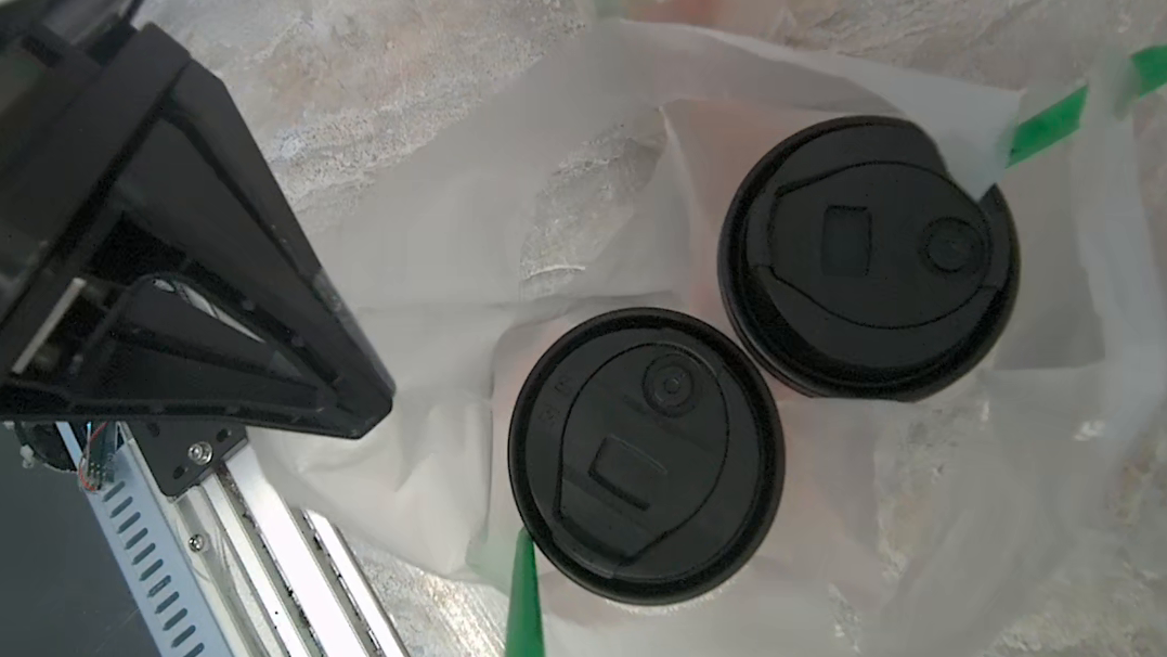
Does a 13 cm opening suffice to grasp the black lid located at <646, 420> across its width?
yes

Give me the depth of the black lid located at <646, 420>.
231 mm

